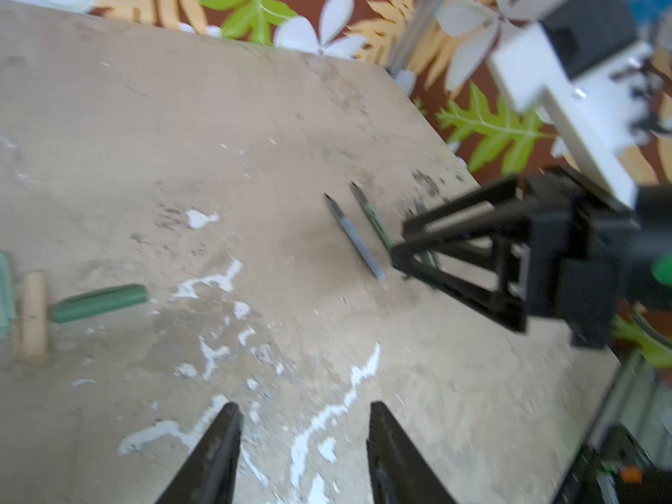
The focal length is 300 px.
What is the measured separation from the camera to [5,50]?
0.270m

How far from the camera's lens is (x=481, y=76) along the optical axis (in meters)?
0.646

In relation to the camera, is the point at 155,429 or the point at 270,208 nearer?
the point at 155,429

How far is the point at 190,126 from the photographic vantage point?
339 mm

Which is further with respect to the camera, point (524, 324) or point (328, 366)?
point (328, 366)

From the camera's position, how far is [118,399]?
0.185m

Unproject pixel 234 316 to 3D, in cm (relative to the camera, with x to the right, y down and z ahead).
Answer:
(-9.0, 5.3, 25.1)

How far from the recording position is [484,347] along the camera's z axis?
0.384 meters

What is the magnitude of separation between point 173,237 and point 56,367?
124mm

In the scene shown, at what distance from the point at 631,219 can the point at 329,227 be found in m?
0.262

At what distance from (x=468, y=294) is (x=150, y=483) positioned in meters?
0.224

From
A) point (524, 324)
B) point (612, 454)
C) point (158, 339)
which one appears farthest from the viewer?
point (612, 454)

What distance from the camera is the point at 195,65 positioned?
1.317ft

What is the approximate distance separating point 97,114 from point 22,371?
0.244 meters

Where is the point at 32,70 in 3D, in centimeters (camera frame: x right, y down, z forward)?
(-31.5, -17.6, 27.4)

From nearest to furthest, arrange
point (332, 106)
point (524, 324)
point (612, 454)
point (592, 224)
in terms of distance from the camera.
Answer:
1. point (592, 224)
2. point (524, 324)
3. point (612, 454)
4. point (332, 106)

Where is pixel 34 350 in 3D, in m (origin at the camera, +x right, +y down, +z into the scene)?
(-0.191, 0.059, 0.167)

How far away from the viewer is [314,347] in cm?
27.3

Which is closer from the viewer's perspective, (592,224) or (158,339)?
(592,224)

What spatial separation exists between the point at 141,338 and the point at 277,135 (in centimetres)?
29.7

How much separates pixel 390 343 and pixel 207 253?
0.668 ft

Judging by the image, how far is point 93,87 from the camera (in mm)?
300

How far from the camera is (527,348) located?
1.393 ft
